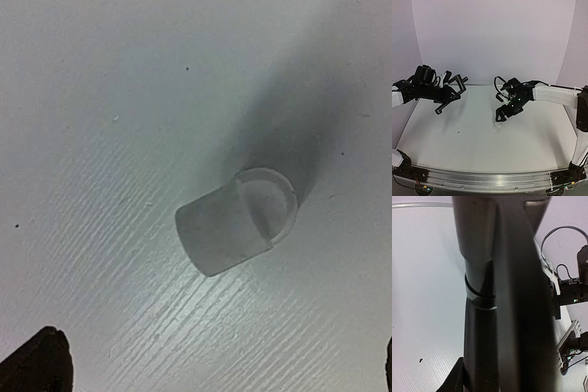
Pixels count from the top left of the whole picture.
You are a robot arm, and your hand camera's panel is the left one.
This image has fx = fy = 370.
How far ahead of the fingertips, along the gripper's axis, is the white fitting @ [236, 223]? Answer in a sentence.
The axial distance from the jaws to the white fitting @ [236, 223] is 5.7 cm.

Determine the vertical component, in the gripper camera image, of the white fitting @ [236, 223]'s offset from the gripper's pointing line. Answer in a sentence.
The up/down offset of the white fitting @ [236, 223] from the tool axis, in the end effector's frame, is 0.5 cm up.

